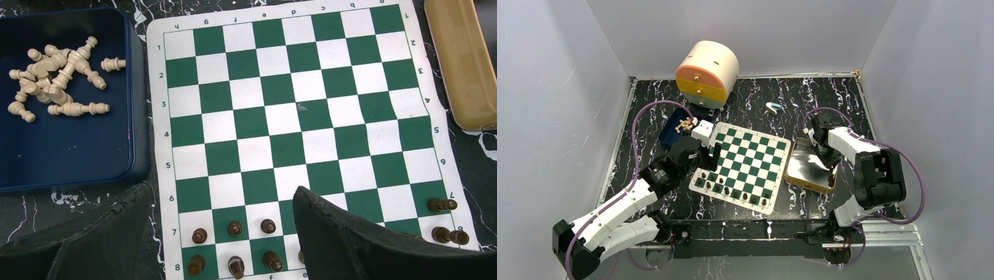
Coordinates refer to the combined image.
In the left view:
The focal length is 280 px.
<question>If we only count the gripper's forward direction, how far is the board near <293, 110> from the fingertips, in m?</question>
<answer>0.169 m</answer>
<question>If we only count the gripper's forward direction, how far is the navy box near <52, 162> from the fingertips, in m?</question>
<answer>0.119 m</answer>
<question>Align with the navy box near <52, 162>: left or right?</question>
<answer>left</answer>
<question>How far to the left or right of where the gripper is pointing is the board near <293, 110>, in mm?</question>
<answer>right 82 mm</answer>
